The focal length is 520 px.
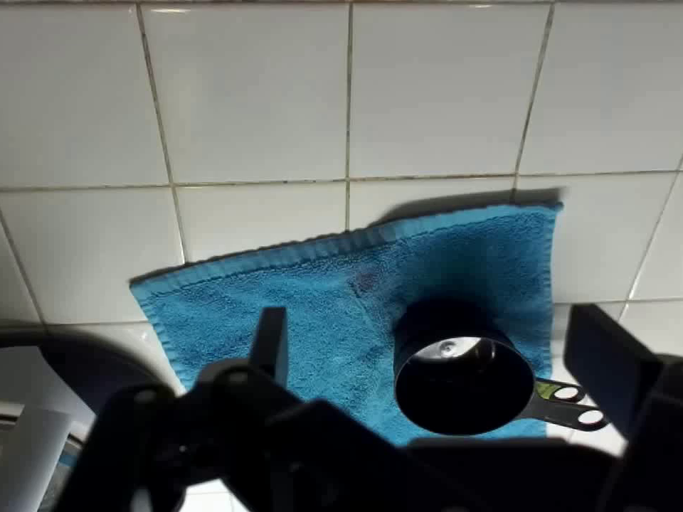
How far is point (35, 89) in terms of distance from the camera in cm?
29.1

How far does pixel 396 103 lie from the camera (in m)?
0.310

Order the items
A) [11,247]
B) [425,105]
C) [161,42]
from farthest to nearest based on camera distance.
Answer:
[11,247], [425,105], [161,42]

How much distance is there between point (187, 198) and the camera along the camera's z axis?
0.334 metres

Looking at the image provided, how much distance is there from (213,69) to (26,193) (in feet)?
0.477

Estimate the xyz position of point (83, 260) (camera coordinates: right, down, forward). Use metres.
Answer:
(-0.176, 0.003, 0.352)

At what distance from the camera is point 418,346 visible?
0.357 metres

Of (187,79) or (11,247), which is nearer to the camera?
(187,79)

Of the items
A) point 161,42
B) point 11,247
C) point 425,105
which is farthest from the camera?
point 11,247

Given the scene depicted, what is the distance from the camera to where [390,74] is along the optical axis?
0.986ft

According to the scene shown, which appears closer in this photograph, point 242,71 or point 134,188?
point 242,71

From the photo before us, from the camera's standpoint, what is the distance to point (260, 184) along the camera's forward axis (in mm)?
332

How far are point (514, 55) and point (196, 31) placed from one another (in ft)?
0.583

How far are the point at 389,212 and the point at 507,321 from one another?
0.132 meters

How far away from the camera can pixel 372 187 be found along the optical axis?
339 mm

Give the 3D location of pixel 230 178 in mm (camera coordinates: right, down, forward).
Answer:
(-70, -49, 328)

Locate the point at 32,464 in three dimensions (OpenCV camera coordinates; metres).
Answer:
(-0.171, 0.116, 0.285)

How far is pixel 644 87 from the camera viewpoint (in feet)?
1.035

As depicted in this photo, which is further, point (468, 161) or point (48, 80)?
point (468, 161)

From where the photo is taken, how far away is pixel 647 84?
1.033ft

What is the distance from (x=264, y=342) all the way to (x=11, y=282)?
30.8 cm

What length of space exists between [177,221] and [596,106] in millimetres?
272

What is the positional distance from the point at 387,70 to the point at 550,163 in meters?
0.124
